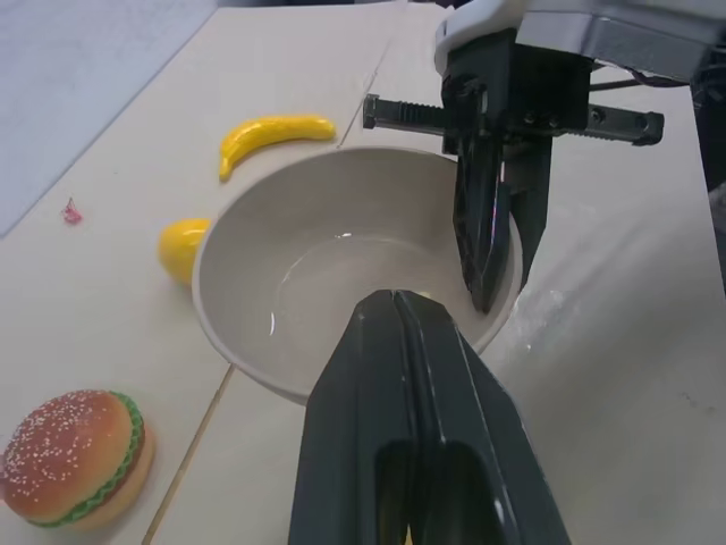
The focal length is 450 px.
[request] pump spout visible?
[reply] No
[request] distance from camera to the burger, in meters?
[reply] Approximately 0.29 metres
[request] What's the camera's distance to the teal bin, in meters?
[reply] This photo doesn't show any teal bin.
